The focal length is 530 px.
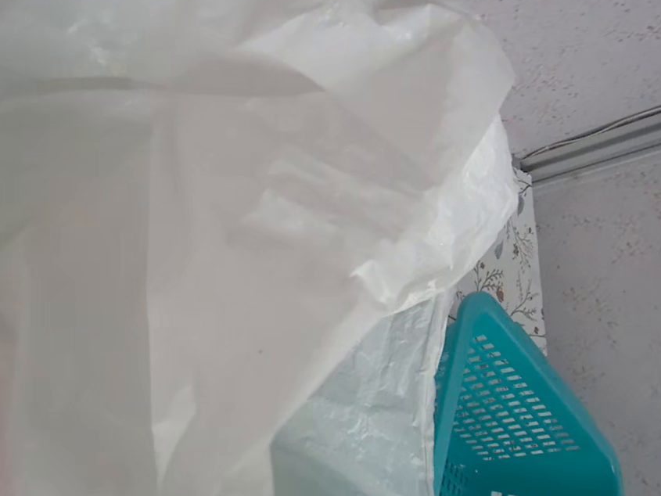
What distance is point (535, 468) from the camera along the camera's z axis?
0.558 meters

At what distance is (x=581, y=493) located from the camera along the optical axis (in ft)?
1.761

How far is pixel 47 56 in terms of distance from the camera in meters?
0.116

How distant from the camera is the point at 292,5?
0.134 m

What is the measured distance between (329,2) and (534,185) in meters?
0.750

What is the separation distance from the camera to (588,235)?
0.797m

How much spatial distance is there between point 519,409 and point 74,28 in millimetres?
494

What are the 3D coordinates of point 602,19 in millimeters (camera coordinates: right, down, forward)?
(234, -191, 571)

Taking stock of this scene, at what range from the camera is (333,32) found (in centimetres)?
13.8

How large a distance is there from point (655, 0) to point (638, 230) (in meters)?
0.290

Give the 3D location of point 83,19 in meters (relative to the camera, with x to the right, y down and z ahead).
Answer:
(-0.058, -0.051, 0.117)

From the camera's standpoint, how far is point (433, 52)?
0.151 meters

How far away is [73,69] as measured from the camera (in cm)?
11.9

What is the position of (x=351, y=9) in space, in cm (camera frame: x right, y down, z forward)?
(0.3, -5.5, 14.1)

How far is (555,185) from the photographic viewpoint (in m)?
0.840

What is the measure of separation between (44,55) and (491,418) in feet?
1.658
